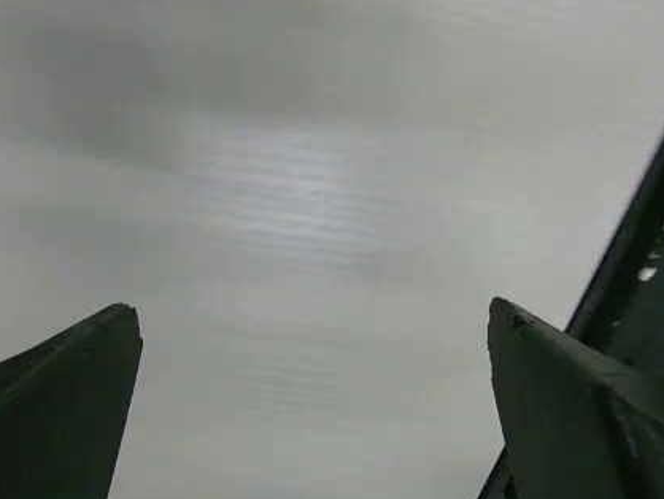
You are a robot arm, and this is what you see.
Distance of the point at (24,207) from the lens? Roughly 18.1 centimetres from the viewpoint.
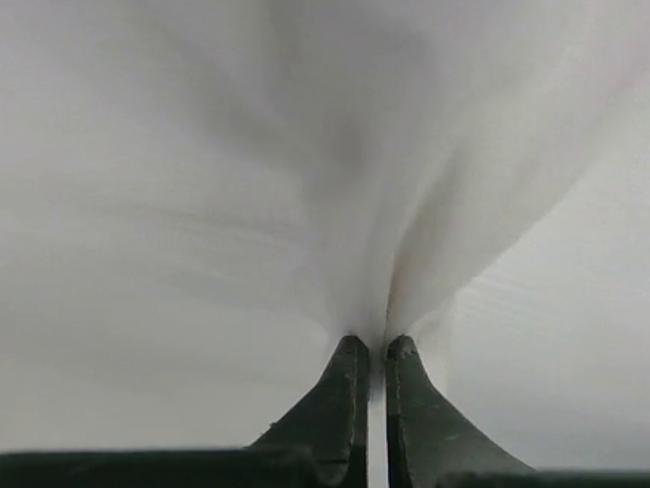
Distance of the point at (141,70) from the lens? Roughly 15.4 centimetres from the viewpoint.
